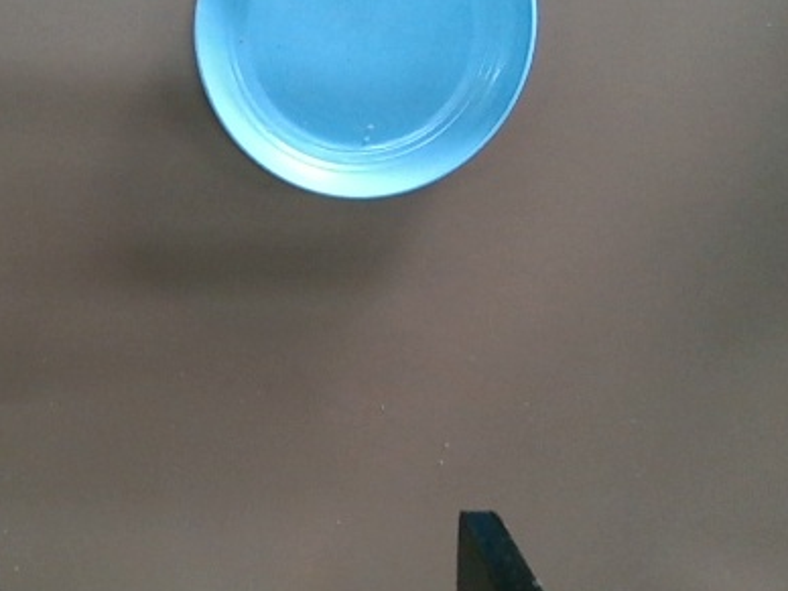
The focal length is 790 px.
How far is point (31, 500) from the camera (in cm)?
58.5
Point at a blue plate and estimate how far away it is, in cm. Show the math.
Pixel: (368, 9)
Edge pixels: (195, 22), (535, 22)
Apparent span = 535 - 195 = 340 px
Real span ≈ 19.7 cm
Depth = focal length · real span / apparent span = 790 · 19.7 / 340 = 45.8 cm
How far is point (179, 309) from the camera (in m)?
0.54
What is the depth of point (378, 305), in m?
0.55
